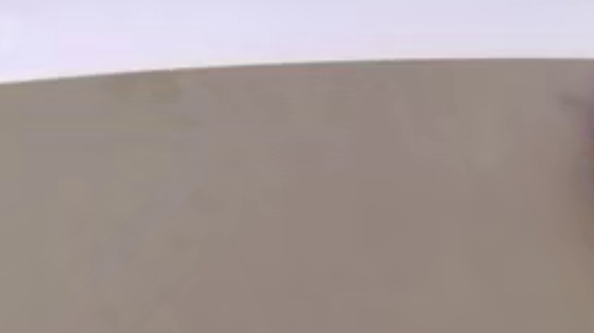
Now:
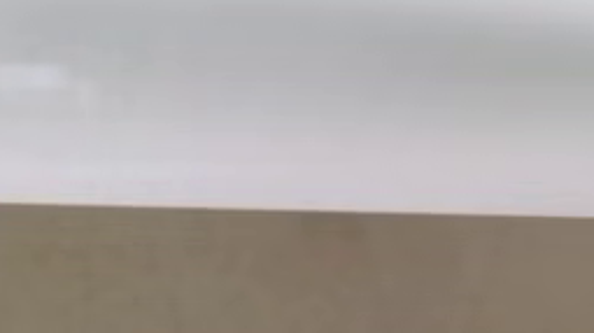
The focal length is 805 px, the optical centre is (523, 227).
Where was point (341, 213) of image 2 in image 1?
[157, 68]
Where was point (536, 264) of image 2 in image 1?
[385, 108]
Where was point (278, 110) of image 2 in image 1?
out of view
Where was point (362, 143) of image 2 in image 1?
out of view
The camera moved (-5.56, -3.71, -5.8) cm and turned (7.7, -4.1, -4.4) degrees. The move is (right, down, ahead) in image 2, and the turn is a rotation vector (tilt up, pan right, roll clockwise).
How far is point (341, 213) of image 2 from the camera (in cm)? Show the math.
Match in image 1: (157, 68)
Lens distortion: too large to triangulate
Depth by eye ≈ 49.3 cm
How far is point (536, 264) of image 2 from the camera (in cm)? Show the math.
Match in image 1: (385, 108)
Lens distortion: small
Corrected for the turn = (385, 108) rotated by (-7.7, 4.1, 4.4) degrees = (450, 210)
Shift in x = 450 - 536 = -86 px
Pixels from centre = 450 - 523 = -73 px
Depth = (focal length · move right - pixels from centre · move ahead) / shift = (805 · (-5.56) - (-73) · (-5.8)) / (-86) = (-4475.8 - 423.4) / (-86) = -4899.2 / (-86) = 57.0 cm
